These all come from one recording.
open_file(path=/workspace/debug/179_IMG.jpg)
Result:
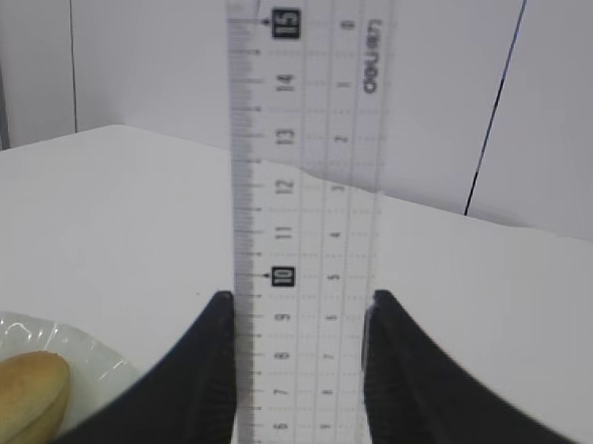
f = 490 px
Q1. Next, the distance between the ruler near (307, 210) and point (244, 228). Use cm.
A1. 1.4

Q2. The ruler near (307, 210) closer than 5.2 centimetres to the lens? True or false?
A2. false

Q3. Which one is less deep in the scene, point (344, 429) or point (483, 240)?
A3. point (344, 429)

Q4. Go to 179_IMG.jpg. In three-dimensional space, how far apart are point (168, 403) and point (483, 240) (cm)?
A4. 68.2

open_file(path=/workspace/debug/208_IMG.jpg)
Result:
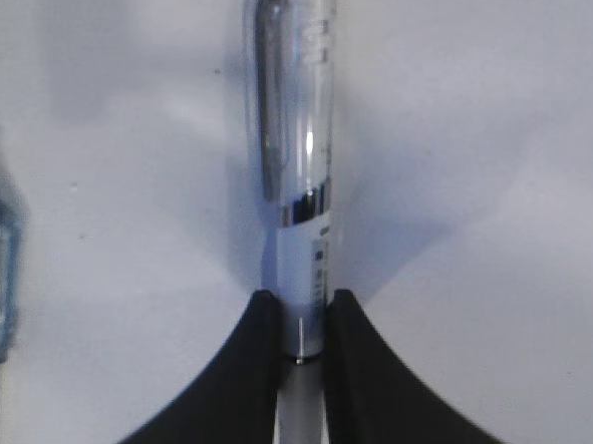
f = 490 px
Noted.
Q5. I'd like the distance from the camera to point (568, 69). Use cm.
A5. 10.3

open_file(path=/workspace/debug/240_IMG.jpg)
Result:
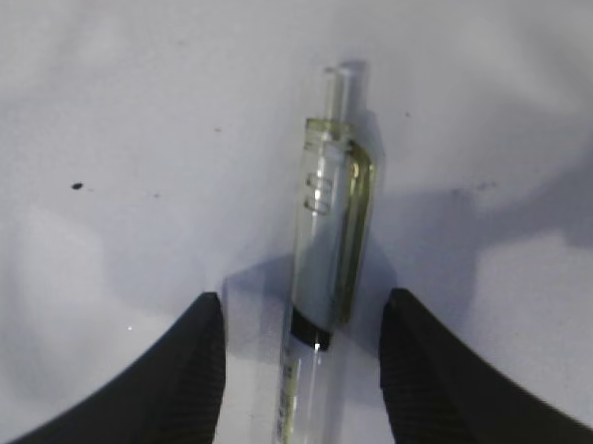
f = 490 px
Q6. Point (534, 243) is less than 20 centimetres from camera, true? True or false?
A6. true

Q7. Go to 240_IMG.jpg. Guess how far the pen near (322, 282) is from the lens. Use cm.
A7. 11.1

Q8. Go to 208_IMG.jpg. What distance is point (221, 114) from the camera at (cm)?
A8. 10.7

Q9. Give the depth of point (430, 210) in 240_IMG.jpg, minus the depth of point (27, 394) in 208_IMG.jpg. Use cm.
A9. -2.5

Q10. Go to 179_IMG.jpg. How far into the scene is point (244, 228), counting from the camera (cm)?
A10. 10.4

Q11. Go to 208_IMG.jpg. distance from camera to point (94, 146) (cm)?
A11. 10.9

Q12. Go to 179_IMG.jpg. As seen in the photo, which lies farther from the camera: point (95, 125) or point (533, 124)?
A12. point (95, 125)

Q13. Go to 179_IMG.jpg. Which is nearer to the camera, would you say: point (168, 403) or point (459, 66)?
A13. point (168, 403)

